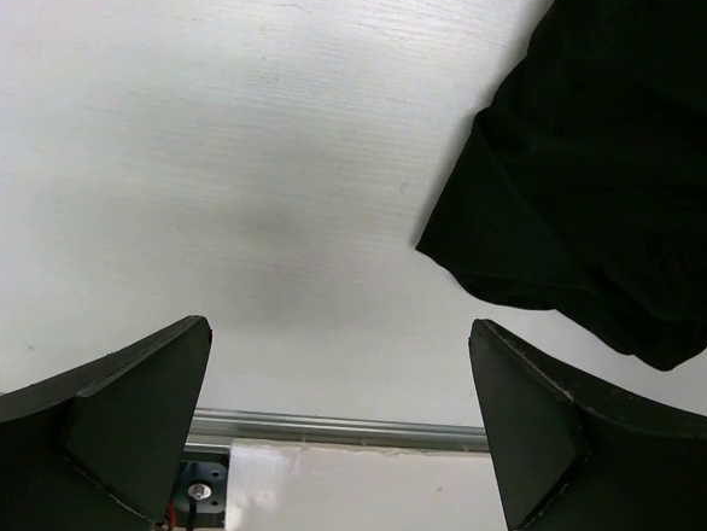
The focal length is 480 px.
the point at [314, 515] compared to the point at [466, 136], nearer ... the point at [466, 136]
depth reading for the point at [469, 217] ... 10.9 inches
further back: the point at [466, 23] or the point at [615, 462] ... the point at [466, 23]
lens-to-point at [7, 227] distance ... 11.0 inches
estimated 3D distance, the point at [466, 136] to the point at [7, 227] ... 11.0 inches
